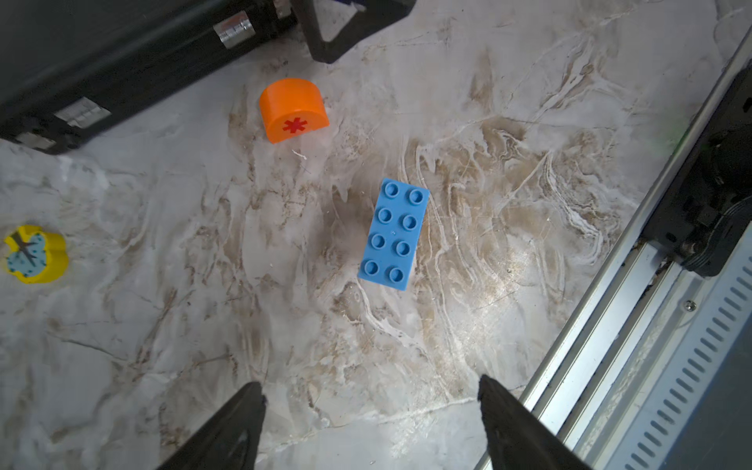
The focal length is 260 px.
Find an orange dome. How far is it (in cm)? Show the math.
Pixel: (293, 110)
Edge pixels: (262, 116), (321, 97)
Apparent span = √((321 − 262)² + (116 − 97)²) = 62 px
Real span ≈ 5.9 cm
Distance from the camera = focal length × real span / apparent span = 260 × 5.9 / 62 = 24.7 cm
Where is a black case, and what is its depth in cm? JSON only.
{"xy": [101, 53], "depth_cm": 22.3}
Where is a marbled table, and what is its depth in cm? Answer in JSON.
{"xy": [162, 326], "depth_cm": 26.5}
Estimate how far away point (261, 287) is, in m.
0.266
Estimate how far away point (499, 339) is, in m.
0.255
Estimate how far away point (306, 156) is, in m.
0.276
